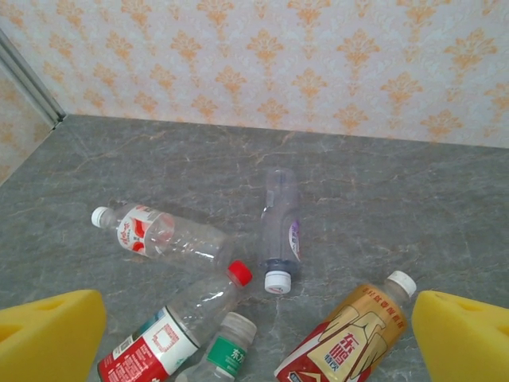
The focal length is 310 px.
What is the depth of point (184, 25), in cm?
50.3
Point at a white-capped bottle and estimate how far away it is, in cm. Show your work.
Pixel: (154, 234)
Edge pixels: (155, 258), (168, 213)
Size in the image = √((168 − 155)² + (258 − 213)²) = 47 px
Actual size ≈ 6.4 cm
Distance = focal length × actual size / size in the image = 310 × 6.4 / 47 = 42.2 cm
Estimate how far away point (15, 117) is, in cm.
70.5
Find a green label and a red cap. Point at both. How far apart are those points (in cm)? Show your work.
Green label: at (227, 356), depth ≈ 32.5 cm
Red cap: at (237, 268), depth ≈ 38.8 cm
Gap across the image ≈ 7.7 cm
Depth gap = 38.8 − 32.5 = 6.3 cm
Straight-line distance = √(gap across the image² + depth gap²) = √(7.7² + 6.3²) = 9.9 cm
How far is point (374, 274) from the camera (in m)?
0.402
